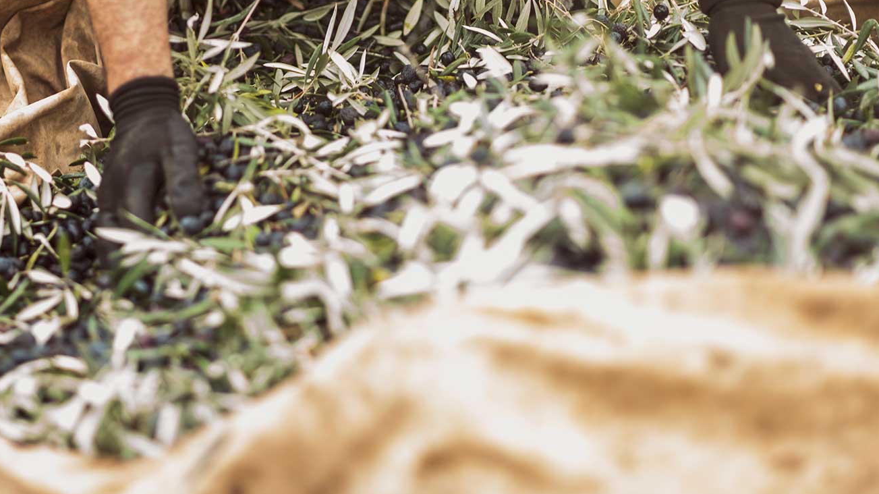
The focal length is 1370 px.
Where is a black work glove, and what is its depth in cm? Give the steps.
Pixel: (148, 154)
Endpoints: (146, 221), (152, 77)
Apparent size = sqrt((152 - 146)**2 + (221 - 77)**2) = 144 px
Physical size ~ 11.9 cm
Depth = focal length * physical size / apparent size = 1370 * 11.9 / 144 = 113.2 cm
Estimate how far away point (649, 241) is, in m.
0.934
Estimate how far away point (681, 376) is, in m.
0.859
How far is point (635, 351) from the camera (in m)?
0.858
